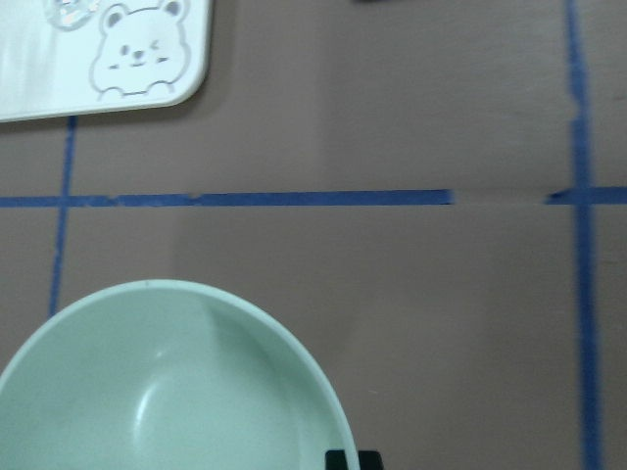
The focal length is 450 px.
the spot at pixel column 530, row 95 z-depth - 27.7 cm
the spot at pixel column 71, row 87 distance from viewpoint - 40.6 cm
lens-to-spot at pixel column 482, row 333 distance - 26.9 cm
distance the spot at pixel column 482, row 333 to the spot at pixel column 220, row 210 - 20.0 cm
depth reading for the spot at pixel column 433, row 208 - 28.8 cm
